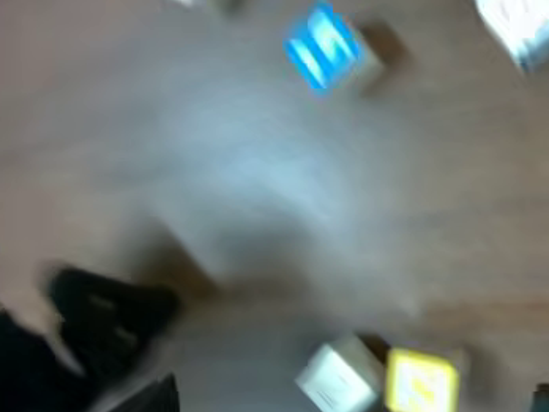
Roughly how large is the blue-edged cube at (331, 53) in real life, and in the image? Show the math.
Actual size ≈ 4.2 cm
Opposite edges: (305, 20), (358, 88)
Size in pixels = √((358 - 305)² + (88 - 20)²) = 86 px
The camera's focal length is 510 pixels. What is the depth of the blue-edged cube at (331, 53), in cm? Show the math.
Distance from the camera = focal length × actual size / size in pixels = 510 × 4.2 / 86 = 24.9 cm
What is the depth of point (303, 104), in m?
0.289
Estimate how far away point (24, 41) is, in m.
0.381
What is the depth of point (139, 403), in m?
0.080
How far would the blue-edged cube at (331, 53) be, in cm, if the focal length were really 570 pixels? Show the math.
Distance from the camera = focal length × actual size / size in pixels = 570 × 4.2 / 86 = 27.8 cm
